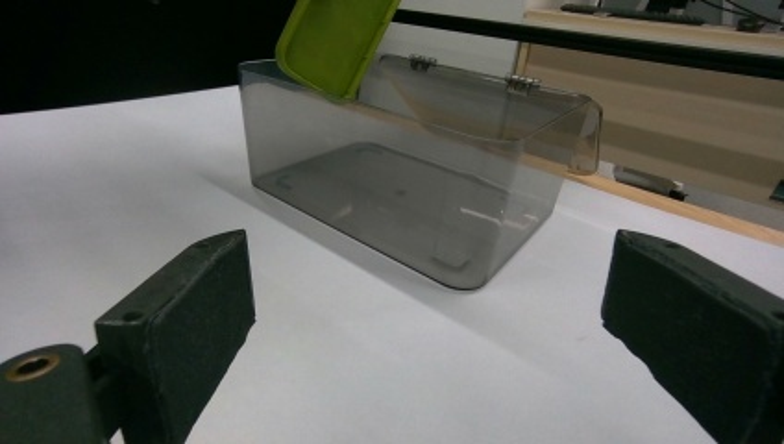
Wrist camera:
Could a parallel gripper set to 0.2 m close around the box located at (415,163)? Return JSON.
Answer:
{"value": false}
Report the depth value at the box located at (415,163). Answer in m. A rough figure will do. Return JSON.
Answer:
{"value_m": 0.23}
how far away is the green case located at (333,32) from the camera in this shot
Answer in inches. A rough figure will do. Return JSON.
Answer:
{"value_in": 12}
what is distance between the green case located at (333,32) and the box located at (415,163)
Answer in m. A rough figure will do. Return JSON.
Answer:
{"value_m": 0.16}
